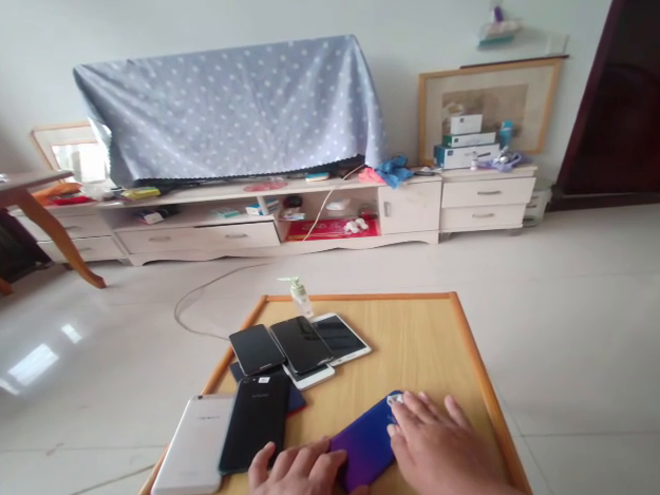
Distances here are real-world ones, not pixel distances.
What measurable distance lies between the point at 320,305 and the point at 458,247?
1438mm

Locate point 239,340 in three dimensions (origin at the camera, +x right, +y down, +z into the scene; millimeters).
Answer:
(-169, 233, 624)

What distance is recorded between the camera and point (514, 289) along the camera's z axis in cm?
156.1

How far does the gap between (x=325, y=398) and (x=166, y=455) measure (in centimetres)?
21.8

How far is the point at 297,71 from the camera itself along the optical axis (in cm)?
161.5

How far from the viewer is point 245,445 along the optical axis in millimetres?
417

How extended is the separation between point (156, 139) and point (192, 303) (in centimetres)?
116.3

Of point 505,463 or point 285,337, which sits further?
point 285,337

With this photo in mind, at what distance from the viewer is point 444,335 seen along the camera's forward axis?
22.68 inches

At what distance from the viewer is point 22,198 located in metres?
1.544

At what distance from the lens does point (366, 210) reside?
2198 millimetres

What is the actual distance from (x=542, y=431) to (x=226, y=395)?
0.827m

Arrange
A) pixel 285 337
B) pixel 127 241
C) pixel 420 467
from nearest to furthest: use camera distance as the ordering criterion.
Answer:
pixel 420 467, pixel 285 337, pixel 127 241

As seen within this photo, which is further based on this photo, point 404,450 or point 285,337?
point 285,337

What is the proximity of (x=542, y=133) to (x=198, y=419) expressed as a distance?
2358 mm

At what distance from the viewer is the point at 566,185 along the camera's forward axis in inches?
85.75

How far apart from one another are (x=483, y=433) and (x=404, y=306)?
0.316 metres

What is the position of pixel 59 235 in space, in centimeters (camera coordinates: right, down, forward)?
(-130.9, -6.7, 170.4)

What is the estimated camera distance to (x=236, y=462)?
39.6 centimetres

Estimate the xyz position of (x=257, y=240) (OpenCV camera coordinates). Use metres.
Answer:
(-0.414, -0.050, 1.954)

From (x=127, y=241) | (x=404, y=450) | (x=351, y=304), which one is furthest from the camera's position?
(x=127, y=241)

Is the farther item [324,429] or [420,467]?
[324,429]

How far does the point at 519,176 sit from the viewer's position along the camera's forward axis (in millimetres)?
1684
